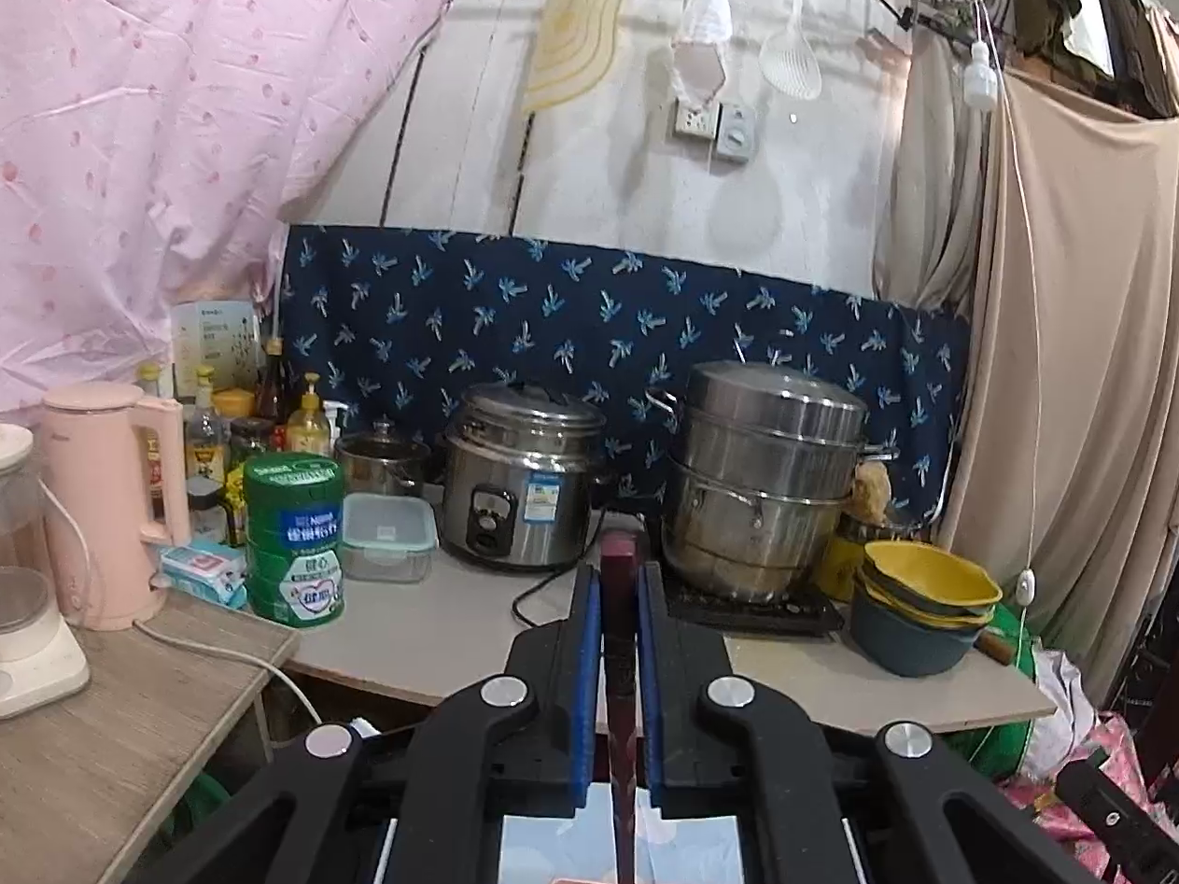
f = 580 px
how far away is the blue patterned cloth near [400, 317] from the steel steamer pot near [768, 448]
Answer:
approximately 73.5 cm
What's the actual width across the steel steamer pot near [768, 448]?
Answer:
approximately 26.9 cm
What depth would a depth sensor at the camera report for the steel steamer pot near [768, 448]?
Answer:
approximately 73.4 cm
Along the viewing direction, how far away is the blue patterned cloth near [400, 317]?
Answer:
approximately 104.8 cm
